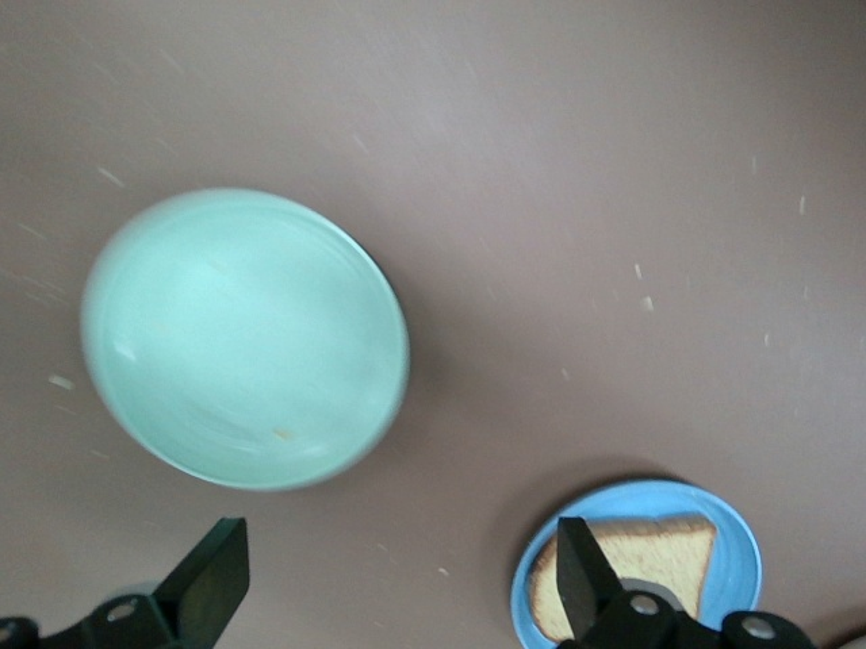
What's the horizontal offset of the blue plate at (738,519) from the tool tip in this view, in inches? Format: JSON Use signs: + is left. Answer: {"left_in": -9.6}
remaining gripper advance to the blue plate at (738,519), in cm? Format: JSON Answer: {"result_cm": 23.2}
